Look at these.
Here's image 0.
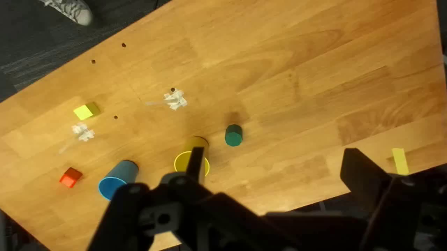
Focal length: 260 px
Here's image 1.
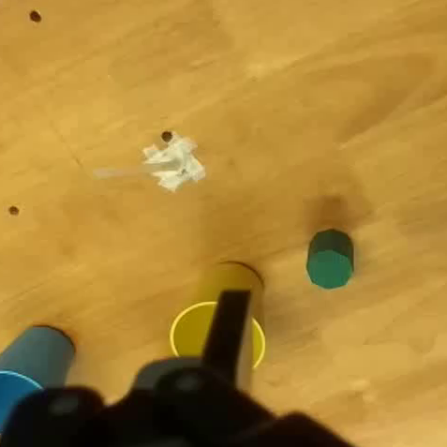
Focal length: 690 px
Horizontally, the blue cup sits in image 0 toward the left.
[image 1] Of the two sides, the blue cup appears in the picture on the left.
